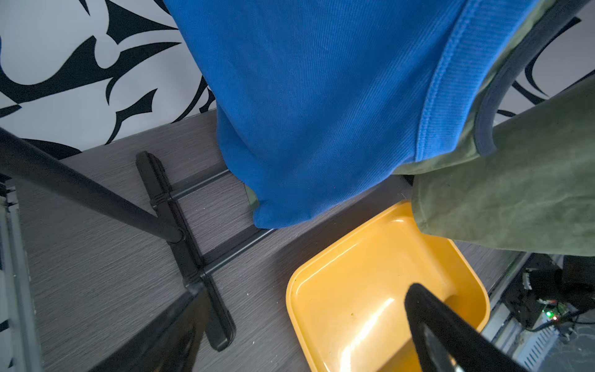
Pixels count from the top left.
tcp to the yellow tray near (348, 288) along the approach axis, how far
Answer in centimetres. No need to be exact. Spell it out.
twenty-two centimetres
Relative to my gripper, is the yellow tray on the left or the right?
right
